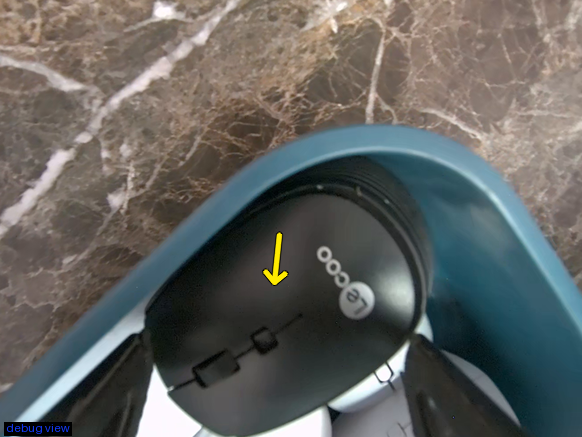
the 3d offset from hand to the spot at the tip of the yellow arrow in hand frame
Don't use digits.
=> Left zero inches, then up one inch, then back zero inches.
